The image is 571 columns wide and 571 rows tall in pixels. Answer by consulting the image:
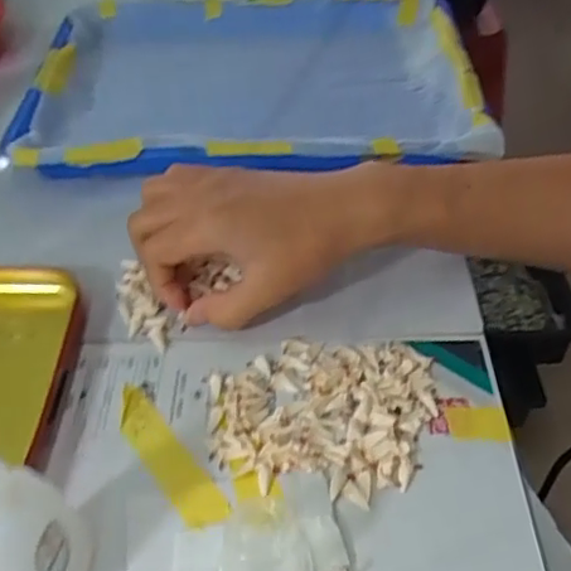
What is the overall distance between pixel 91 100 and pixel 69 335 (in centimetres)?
25.8

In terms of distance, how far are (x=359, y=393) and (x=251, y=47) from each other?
0.373 m

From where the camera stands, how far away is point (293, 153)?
0.460m

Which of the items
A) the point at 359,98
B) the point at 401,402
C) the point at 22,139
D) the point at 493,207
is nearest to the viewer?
the point at 401,402

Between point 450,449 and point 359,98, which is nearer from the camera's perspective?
point 450,449

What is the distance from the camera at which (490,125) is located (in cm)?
47.3

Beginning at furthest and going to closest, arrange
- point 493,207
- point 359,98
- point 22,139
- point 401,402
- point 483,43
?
point 483,43
point 359,98
point 22,139
point 493,207
point 401,402

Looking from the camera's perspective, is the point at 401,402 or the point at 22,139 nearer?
the point at 401,402

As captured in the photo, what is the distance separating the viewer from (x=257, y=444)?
32.9 cm

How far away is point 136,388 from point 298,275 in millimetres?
99

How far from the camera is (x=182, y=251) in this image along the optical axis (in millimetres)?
358

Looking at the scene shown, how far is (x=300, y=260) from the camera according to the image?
35.5 cm

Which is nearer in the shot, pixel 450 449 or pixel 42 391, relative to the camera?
pixel 450 449

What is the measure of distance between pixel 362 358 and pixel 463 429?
6.1cm

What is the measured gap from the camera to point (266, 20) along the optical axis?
62.4 centimetres

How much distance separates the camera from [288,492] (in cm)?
31.1

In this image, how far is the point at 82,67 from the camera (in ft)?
1.950

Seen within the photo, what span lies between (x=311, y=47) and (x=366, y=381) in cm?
35.4

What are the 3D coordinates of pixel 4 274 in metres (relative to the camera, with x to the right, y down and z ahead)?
(-0.157, -0.006, 0.399)

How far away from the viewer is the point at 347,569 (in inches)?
11.17

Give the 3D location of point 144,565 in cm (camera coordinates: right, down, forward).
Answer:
(-5.8, 11.4, 28.8)

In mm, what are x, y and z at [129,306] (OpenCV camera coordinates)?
(-86, 12, 394)
